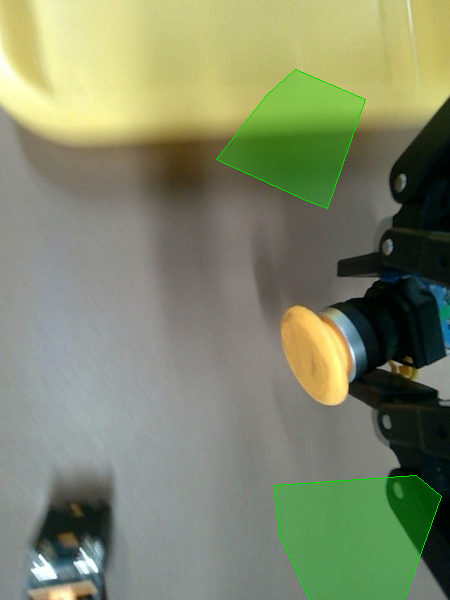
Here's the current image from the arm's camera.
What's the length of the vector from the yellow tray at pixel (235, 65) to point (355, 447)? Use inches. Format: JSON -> {"value_in": 9.1}
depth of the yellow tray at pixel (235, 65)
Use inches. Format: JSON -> {"value_in": 7.7}
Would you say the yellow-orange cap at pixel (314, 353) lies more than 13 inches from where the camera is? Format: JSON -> {"value": false}
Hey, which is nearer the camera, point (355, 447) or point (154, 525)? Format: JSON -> {"value": "point (154, 525)"}
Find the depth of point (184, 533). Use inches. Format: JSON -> {"value_in": 7.6}
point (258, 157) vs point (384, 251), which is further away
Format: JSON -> {"value": "point (258, 157)"}
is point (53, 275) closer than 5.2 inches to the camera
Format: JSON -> {"value": false}
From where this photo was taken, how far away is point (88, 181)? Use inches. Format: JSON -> {"value_in": 7.0}
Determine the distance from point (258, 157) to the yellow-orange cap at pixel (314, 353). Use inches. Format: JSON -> {"value_in": 4.6}
